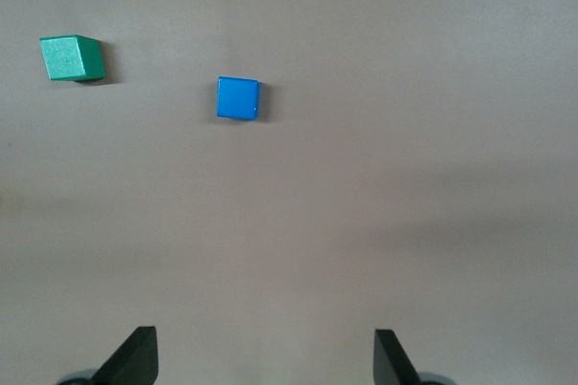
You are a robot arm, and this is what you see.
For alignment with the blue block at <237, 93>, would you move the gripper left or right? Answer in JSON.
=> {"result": "left"}
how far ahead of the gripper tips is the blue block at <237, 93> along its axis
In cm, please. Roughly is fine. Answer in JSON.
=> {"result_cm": 32}
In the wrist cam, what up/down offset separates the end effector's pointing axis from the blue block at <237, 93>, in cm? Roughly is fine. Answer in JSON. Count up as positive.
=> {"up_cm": 16}
